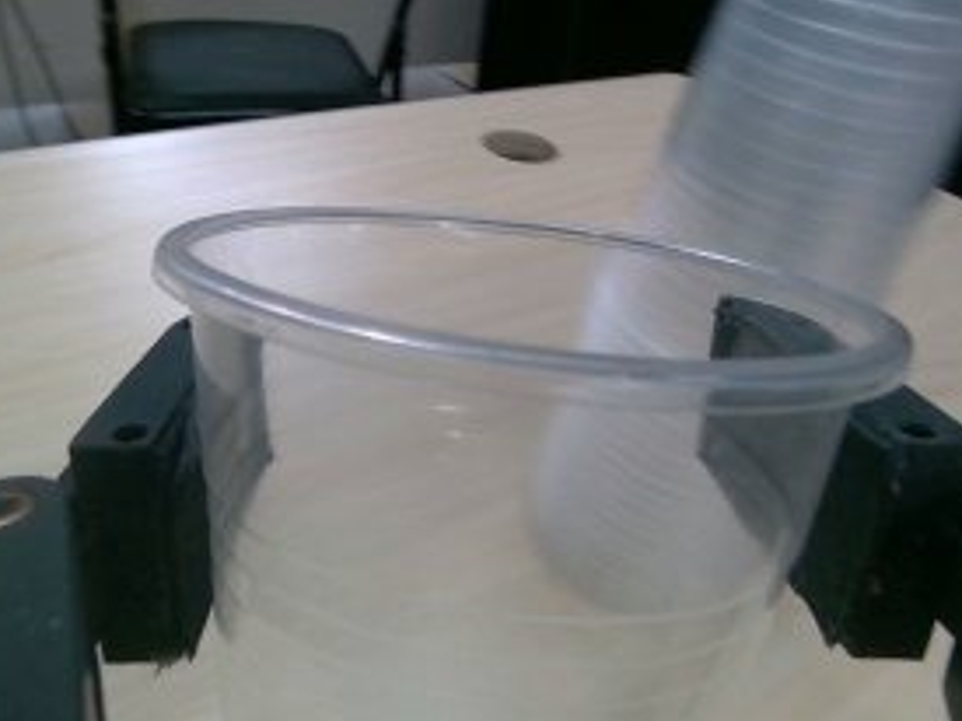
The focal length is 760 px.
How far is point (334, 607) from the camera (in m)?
0.065
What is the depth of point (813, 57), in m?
0.141
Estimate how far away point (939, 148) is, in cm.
15.2
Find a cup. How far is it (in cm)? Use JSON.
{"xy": [425, 418], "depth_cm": 5.7}
